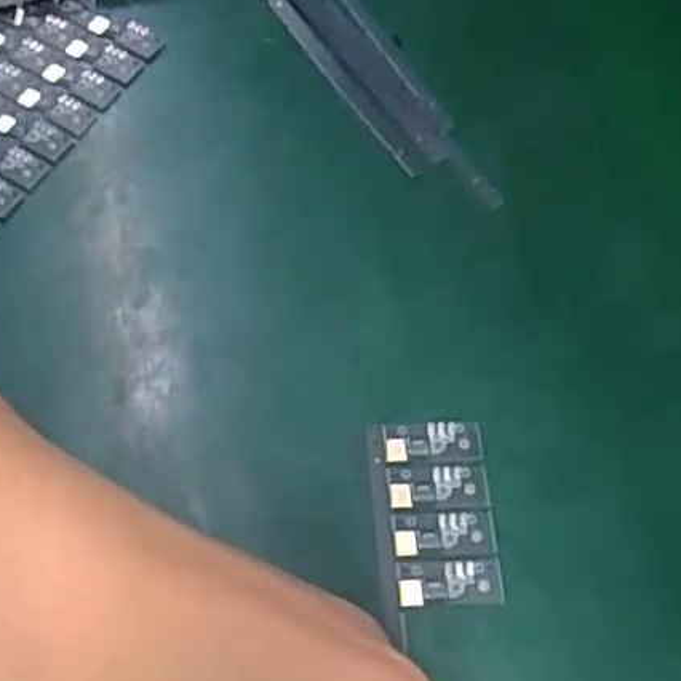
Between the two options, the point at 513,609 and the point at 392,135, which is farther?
the point at 392,135

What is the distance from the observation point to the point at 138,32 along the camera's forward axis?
308 millimetres

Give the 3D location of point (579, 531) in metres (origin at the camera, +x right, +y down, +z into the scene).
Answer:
(0.061, 0.049, 0.257)

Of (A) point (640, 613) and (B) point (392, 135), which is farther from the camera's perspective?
(B) point (392, 135)

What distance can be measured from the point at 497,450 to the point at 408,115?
0.111m

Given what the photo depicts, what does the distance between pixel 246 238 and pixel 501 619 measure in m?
0.126

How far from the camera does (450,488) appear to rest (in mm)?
256

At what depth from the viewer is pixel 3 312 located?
265mm

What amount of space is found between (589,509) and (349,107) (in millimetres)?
141

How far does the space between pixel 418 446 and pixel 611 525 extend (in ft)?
0.175

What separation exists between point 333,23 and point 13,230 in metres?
0.129

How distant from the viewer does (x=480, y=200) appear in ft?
0.957

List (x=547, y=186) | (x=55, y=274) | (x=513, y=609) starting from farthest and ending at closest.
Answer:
(x=547, y=186) > (x=55, y=274) > (x=513, y=609)

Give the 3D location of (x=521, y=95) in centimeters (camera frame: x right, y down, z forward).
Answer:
(6.0, -8.2, 31.9)

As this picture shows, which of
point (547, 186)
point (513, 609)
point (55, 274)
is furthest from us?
point (547, 186)

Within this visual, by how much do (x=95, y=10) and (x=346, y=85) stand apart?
3.52 inches

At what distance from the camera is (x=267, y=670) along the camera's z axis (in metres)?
0.162

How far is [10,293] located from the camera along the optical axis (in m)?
0.269

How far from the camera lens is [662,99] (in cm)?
33.4

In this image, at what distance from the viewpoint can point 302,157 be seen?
0.295 m

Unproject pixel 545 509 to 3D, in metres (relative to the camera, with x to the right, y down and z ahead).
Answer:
(0.053, 0.044, 0.258)

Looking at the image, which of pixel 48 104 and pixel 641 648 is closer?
pixel 641 648

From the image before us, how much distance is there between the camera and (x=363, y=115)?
0.993 feet
